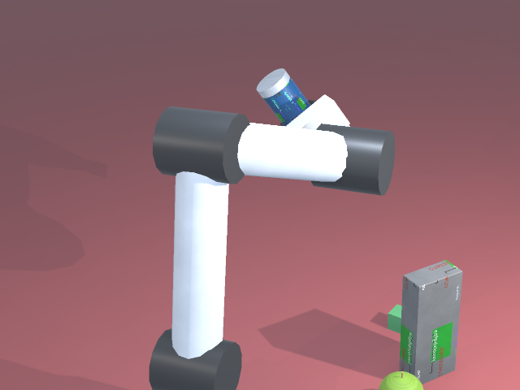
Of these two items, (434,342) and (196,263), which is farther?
(434,342)

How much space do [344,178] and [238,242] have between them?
60.5 cm

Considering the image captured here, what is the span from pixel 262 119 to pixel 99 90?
0.646 m

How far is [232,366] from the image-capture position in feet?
3.878

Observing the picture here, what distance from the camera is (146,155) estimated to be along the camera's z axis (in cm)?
218.3

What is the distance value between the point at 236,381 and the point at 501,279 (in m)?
0.631

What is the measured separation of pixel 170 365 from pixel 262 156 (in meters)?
0.333

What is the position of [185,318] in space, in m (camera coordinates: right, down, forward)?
(-0.106, 0.176, 1.135)

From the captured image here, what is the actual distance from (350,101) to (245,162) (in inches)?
56.43

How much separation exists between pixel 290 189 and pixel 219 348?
2.781ft

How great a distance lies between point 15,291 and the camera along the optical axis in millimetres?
1603

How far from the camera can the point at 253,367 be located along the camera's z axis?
1.354 meters

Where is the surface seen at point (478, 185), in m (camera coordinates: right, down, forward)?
(0.531, -0.023, 1.924)

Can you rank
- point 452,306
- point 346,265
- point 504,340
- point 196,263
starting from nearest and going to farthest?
point 196,263, point 452,306, point 504,340, point 346,265

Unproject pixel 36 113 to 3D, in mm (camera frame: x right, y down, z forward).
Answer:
(-713, -260, 2525)

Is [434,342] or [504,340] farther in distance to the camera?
[504,340]

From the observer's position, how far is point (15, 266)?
66.57 inches

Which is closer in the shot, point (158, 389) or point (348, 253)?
point (158, 389)

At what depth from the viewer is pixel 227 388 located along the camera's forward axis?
1.173 meters

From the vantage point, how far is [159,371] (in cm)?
115.8

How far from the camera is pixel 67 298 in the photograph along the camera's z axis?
157.0cm

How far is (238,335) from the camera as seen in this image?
4.716 feet

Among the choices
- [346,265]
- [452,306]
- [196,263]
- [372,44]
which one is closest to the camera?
[196,263]
